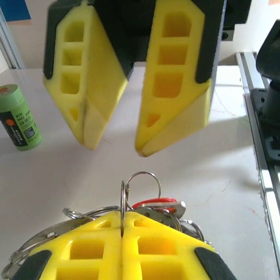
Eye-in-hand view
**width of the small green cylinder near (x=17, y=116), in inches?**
1.9

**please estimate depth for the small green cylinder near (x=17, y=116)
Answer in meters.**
0.367

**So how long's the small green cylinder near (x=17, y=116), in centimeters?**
11.5

